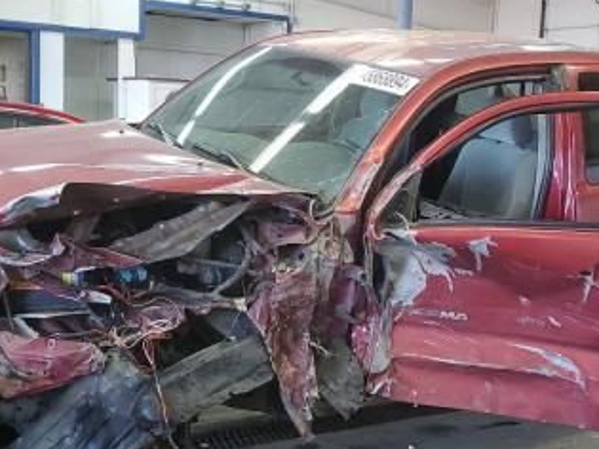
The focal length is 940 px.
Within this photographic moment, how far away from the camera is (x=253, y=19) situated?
16.1 metres

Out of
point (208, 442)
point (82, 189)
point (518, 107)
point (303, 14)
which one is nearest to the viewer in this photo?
point (82, 189)

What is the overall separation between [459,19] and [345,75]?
1499cm

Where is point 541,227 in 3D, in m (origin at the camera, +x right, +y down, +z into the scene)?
(0.93, 0.01, 3.58)

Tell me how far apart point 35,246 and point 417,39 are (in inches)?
83.5

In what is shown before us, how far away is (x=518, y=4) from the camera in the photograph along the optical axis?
60.3 ft

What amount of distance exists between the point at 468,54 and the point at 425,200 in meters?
0.64

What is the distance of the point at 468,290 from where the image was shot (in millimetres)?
3501

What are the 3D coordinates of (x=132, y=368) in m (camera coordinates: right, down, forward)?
(-0.53, 0.46, 3.03)

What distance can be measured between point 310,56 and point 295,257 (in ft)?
4.61

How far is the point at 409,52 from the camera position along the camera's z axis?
13.2 ft

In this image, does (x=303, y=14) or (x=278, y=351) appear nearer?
(x=278, y=351)

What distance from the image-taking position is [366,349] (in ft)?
11.3

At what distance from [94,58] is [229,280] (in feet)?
40.5

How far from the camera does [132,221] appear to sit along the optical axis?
3.16m

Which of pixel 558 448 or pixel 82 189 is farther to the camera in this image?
pixel 558 448

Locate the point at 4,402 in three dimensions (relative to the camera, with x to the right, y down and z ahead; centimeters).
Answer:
(-95, 58, 308)

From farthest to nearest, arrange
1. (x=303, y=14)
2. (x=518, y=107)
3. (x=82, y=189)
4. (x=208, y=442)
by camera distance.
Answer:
(x=303, y=14) → (x=208, y=442) → (x=518, y=107) → (x=82, y=189)

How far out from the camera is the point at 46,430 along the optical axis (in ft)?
10.0

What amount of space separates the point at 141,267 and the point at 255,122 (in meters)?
1.13

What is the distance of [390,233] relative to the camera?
3.32 m

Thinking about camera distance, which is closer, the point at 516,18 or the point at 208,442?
the point at 208,442

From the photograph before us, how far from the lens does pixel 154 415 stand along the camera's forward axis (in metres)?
3.09
